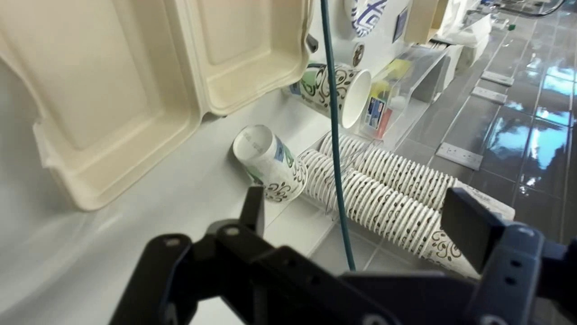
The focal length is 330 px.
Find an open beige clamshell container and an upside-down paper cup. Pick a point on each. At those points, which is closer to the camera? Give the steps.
Open beige clamshell container: at (121, 85), depth: about 28.6 cm
Upside-down paper cup: at (272, 164), depth: about 45.8 cm
Comparison: 28.6 < 45.8
Closer to the camera: open beige clamshell container
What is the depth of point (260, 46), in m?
0.425
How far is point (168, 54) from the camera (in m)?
0.303
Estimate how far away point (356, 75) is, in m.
0.446
